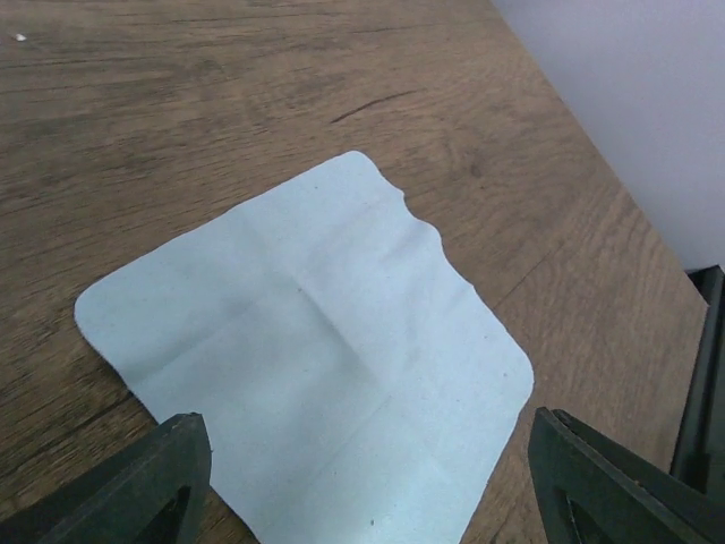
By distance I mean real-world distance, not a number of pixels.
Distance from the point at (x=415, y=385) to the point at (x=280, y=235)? 7.6 cm
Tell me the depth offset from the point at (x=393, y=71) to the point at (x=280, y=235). -7.9 cm
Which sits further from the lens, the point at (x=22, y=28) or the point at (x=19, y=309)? the point at (x=22, y=28)
